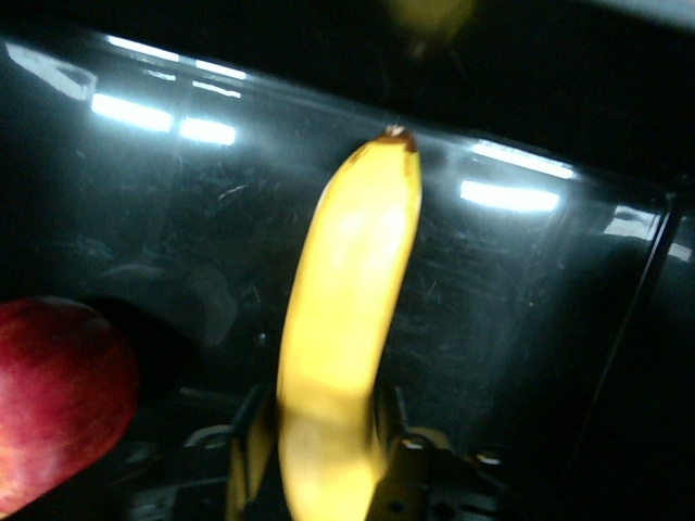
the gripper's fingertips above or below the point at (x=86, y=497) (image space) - above
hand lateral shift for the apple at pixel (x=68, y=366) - left: 82 mm
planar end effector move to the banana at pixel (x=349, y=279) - right: 10 mm, up: 61 mm
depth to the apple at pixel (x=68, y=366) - 136 mm
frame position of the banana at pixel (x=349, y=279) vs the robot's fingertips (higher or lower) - higher
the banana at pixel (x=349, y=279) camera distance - 130 mm
